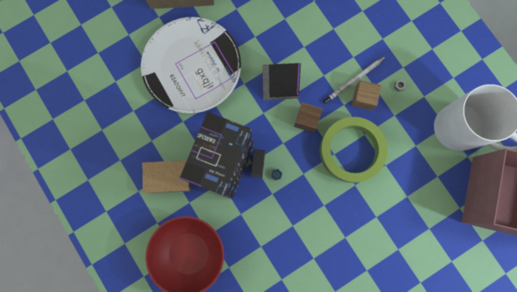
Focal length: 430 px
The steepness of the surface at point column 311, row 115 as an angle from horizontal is 0 deg.
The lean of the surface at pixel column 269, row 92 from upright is 30 deg.
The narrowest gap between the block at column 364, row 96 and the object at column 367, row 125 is 22 mm.
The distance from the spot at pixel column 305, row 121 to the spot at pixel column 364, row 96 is 103 mm.
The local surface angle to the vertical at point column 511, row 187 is 90 deg.
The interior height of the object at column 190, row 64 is 12 mm.
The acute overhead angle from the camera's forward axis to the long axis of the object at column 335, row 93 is 56 deg.
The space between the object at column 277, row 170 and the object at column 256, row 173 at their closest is 13 mm.
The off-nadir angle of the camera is 9 deg.
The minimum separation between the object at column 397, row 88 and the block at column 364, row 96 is 30 mm.
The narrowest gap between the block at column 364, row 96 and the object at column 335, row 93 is 5 mm.
